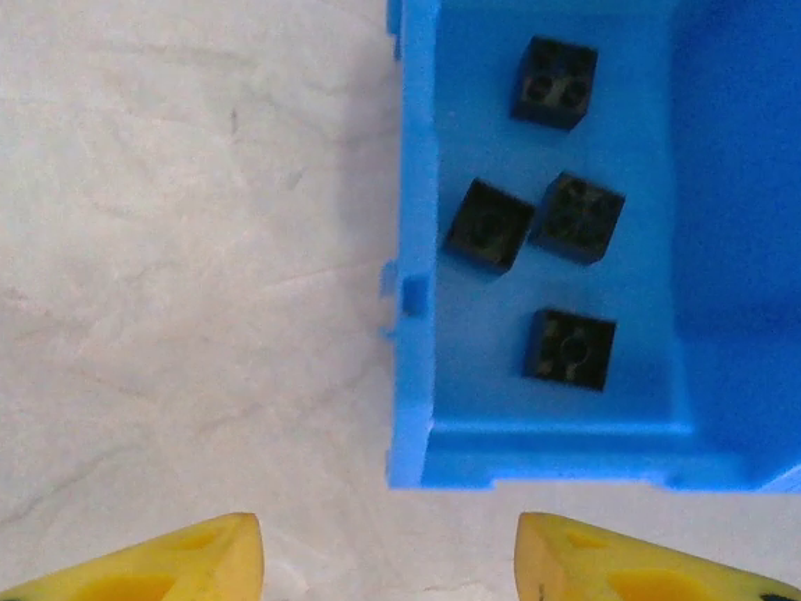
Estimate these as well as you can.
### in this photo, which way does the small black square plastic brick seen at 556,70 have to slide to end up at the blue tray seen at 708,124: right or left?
right

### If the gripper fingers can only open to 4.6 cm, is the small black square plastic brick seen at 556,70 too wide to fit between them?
No

